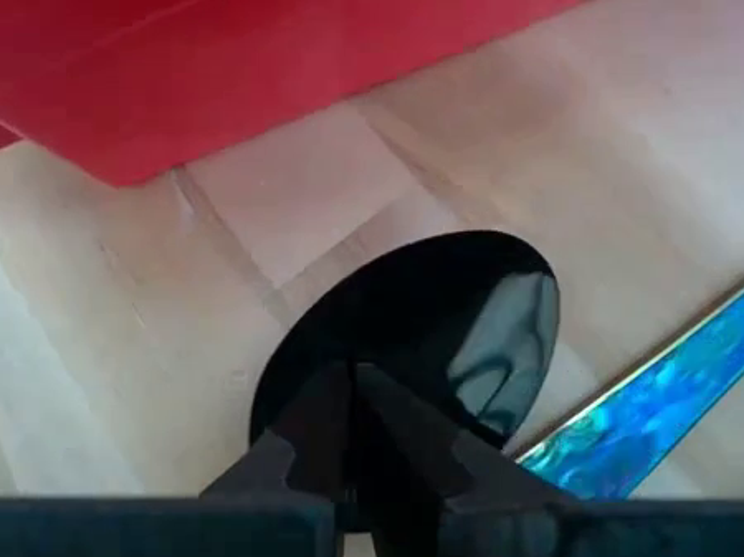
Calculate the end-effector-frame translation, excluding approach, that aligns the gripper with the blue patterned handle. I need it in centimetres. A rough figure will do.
right by 5 centimetres; down by 1 centimetre

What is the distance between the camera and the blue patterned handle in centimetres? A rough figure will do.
10 centimetres

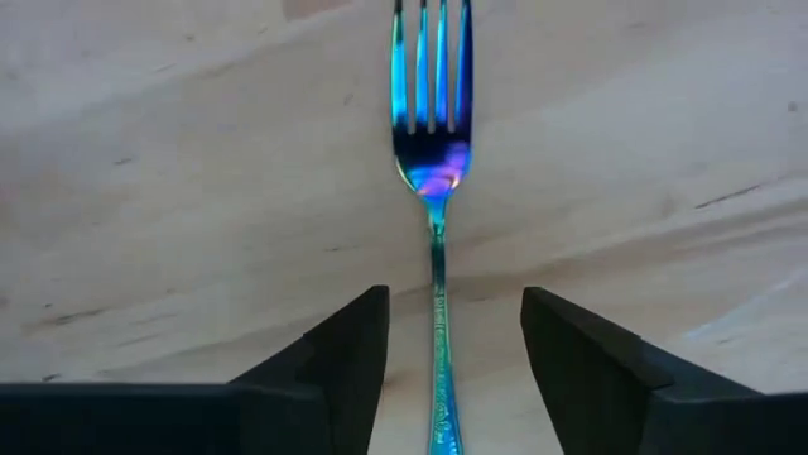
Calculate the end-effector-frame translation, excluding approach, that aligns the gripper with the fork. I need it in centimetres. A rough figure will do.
left by 0 centimetres; up by 4 centimetres

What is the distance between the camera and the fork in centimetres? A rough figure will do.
13 centimetres

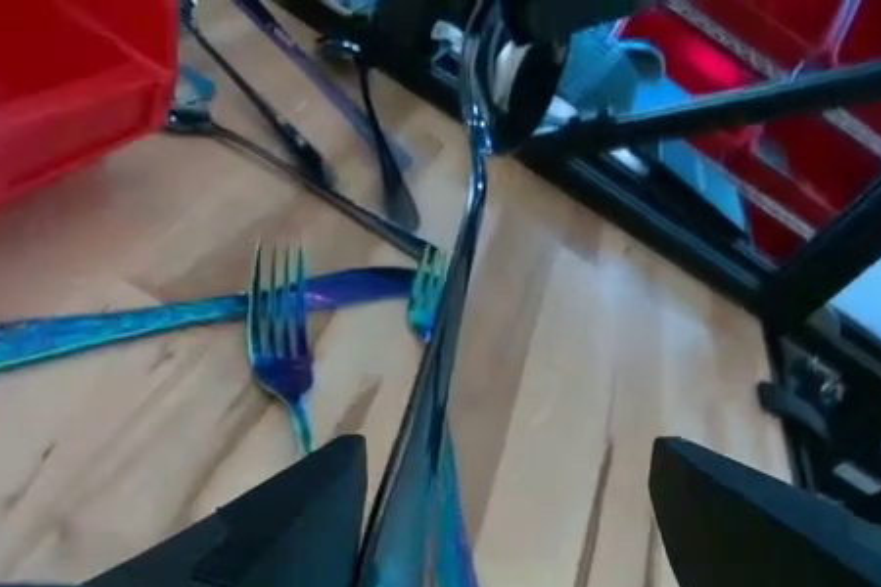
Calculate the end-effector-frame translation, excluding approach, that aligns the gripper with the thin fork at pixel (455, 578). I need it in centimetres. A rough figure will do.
left by 0 centimetres; down by 10 centimetres

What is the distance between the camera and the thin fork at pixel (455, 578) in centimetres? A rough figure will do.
23 centimetres

